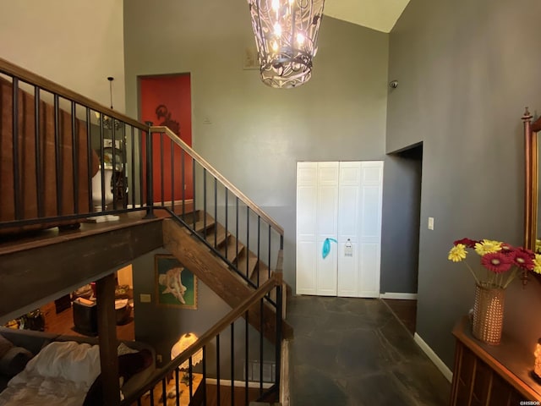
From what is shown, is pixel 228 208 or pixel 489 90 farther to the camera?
pixel 228 208

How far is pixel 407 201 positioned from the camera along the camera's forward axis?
3.23m

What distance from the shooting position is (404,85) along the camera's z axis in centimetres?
268

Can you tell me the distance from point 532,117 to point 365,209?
2.15 metres

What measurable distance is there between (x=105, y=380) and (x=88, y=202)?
180cm

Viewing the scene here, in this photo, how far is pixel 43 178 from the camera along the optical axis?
4.16 feet

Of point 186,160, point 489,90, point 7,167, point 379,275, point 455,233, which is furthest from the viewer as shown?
point 186,160

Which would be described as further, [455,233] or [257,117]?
[257,117]

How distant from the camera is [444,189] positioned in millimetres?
1950

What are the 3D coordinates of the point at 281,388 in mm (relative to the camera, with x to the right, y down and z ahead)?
(83, 1457, 1774)

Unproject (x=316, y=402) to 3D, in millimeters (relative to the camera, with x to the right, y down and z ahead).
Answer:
(349, 1509, 1712)

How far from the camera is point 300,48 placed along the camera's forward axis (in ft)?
4.70

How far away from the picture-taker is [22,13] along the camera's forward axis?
2.71 m

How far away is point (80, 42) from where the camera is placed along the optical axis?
130 inches

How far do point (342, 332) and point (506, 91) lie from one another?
2.45 m

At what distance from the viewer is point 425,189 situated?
2229 millimetres

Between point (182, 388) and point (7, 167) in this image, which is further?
point (182, 388)

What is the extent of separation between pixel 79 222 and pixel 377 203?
3.33 meters

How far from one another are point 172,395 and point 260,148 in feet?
13.6

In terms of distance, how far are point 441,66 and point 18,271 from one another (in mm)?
3142

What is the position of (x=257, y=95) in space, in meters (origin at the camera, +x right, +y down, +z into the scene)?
(-0.20, -1.62, 3.40)

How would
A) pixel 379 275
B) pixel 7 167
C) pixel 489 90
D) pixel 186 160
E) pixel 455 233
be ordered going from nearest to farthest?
pixel 7 167 < pixel 489 90 < pixel 455 233 < pixel 379 275 < pixel 186 160

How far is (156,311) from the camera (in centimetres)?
369
